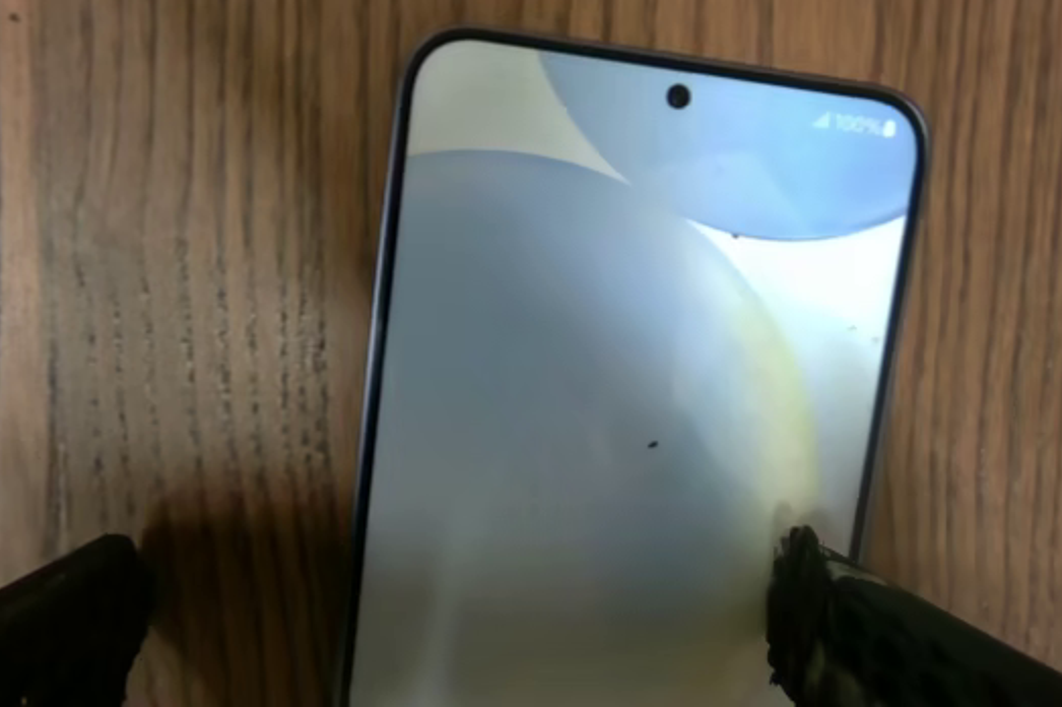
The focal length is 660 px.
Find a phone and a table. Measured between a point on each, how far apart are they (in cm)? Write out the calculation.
Phone: pixel (630, 382), depth ≈ 10.4 cm
Table: pixel (19, 281), depth ≈ 9.8 cm
Gap across the image ≈ 9.4 cm
Depth gap = 10.4 - 9.8 = 0.6 cm
Straight-line distance = sqrt(gap across the image^2 + depth gap^2) = sqrt(9.4^2 + 0.6^2) = 9.4 cm
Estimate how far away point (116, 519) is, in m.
0.102
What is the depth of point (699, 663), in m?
0.108
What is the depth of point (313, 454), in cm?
10.3
